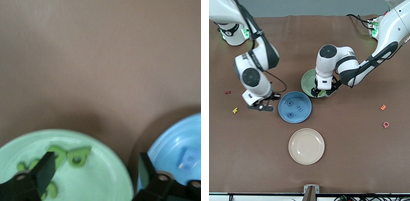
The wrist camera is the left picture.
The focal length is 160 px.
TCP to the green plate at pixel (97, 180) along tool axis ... 5.6 centimetres.
